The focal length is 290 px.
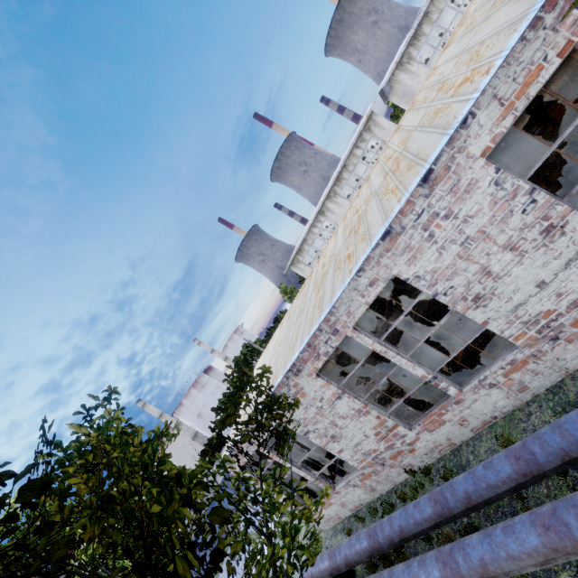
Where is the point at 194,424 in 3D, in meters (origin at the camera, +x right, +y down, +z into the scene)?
(-24.57, 35.16, 75.25)

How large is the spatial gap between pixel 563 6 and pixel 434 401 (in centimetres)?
933

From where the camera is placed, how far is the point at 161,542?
5910 mm

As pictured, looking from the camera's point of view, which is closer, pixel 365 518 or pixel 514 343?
pixel 514 343

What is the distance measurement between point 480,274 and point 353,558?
25.7ft

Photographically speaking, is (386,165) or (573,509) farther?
(386,165)

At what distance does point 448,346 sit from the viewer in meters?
8.55

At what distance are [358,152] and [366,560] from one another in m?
26.3

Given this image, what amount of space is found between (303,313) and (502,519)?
22.1ft

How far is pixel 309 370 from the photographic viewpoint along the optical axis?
818 centimetres

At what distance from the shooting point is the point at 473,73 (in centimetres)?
512

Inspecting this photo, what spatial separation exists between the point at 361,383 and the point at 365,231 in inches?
456

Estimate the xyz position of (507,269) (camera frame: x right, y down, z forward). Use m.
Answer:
(4.24, -0.38, 5.61)

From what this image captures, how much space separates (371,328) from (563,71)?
15.5 metres

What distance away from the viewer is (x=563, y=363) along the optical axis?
611 cm

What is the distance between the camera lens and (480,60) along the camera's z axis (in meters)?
5.12

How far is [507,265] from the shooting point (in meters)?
5.59

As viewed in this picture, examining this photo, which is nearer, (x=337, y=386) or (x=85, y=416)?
(x=85, y=416)

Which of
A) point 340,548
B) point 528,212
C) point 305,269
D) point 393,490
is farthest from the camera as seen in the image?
point 305,269

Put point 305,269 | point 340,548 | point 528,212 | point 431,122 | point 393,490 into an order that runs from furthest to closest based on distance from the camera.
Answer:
point 305,269 → point 393,490 → point 340,548 → point 431,122 → point 528,212

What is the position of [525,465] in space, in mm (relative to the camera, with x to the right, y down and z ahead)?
(3907, 2921, 4781)

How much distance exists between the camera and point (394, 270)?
246 inches

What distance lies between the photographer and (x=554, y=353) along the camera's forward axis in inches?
239
